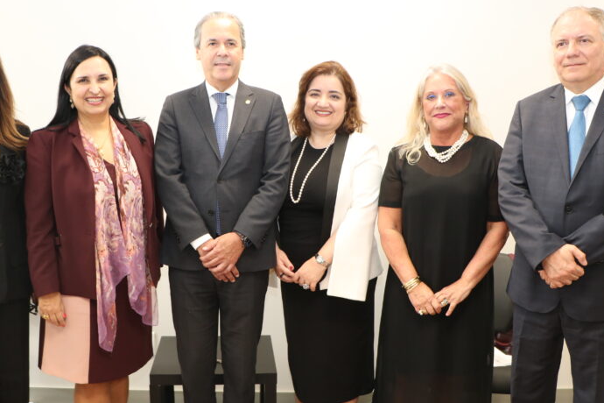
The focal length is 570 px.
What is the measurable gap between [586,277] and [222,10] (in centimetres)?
226

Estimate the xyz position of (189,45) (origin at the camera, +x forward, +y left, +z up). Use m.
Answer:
(3.20, 0.63, 0.86)

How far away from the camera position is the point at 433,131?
2.36 meters

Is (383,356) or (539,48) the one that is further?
(539,48)

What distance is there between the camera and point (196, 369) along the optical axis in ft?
8.11

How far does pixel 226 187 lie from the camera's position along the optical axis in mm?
2377

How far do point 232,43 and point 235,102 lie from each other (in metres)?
0.24

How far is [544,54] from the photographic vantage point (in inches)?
129

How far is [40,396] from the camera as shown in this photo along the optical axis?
3.36m

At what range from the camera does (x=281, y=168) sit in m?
2.44

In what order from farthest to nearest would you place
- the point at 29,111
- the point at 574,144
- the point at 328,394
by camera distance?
the point at 29,111, the point at 328,394, the point at 574,144

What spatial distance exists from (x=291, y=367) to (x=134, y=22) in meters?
2.04

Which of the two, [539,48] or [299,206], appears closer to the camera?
[299,206]

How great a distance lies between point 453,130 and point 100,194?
1.45m

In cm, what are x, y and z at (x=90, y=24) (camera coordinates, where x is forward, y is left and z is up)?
(316, 117, 98)

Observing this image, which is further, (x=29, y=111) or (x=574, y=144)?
(x=29, y=111)

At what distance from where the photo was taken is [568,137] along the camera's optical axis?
2.17m

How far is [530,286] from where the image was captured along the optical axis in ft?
7.31

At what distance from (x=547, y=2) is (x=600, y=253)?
5.81 feet

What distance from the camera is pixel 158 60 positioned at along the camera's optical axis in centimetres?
320

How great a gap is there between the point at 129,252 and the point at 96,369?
505 millimetres

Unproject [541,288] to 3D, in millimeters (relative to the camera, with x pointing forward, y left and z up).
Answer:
(2203, -908, -332)

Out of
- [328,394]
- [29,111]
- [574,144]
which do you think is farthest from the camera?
[29,111]
